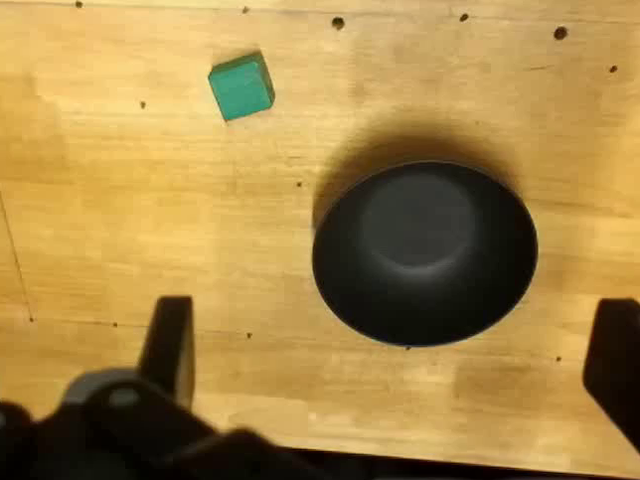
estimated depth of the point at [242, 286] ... 55.3 centimeters
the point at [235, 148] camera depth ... 49.5 centimeters
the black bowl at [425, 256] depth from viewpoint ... 52.5 centimeters
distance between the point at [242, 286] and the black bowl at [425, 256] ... 13.8 centimeters
